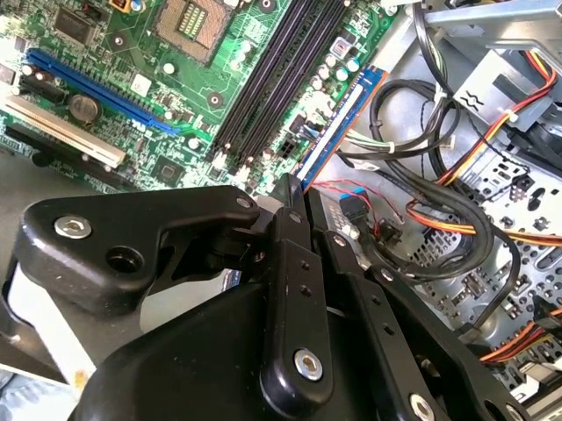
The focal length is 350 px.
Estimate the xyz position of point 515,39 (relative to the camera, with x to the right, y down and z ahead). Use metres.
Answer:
(0.125, -0.090, 0.183)

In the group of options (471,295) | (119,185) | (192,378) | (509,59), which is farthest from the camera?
(119,185)

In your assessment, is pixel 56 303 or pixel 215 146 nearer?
pixel 56 303

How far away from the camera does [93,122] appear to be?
262 millimetres

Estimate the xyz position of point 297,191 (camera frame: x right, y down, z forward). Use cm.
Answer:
(0.7, -0.8, 14.5)

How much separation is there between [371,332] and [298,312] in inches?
0.74

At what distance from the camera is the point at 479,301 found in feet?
0.82

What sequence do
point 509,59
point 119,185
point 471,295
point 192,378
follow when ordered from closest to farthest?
point 192,378 → point 509,59 → point 471,295 → point 119,185

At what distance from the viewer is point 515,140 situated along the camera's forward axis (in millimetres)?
267

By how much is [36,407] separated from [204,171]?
2.781ft

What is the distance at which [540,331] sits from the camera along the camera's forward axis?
0.19 metres

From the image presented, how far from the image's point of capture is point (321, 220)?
136 mm

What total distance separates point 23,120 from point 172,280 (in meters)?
0.25

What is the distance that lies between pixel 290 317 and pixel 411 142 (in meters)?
0.19

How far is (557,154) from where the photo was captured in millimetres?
231

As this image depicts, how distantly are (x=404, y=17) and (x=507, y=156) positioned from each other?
5.72 inches

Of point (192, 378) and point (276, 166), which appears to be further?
point (276, 166)

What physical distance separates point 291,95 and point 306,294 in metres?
0.20

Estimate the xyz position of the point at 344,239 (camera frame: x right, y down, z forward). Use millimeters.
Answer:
(23, 11, 125)

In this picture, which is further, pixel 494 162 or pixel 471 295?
pixel 494 162

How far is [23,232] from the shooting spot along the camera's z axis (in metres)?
0.07

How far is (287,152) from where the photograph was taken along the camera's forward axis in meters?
0.28

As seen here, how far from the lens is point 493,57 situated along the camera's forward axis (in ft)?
0.70
